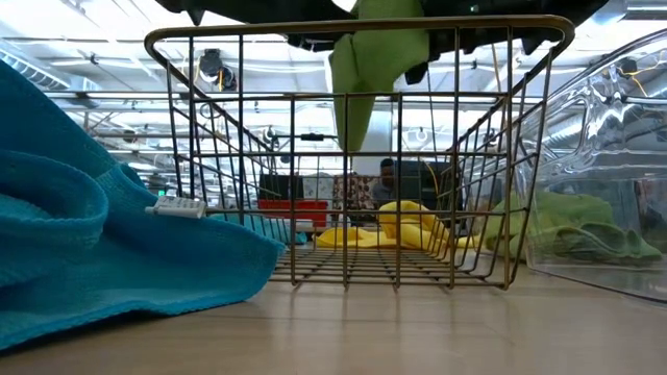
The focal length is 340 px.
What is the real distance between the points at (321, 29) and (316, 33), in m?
0.008
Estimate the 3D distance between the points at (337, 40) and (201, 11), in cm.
16.9
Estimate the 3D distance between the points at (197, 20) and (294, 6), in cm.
14.6
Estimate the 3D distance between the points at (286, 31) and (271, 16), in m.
0.07
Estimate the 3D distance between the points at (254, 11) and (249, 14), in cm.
0.7
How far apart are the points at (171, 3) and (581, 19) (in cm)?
46.9
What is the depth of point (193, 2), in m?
0.38
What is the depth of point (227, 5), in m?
0.39
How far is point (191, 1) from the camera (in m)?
0.38
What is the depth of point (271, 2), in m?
0.38
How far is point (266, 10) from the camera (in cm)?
38.8
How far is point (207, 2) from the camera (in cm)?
39.2
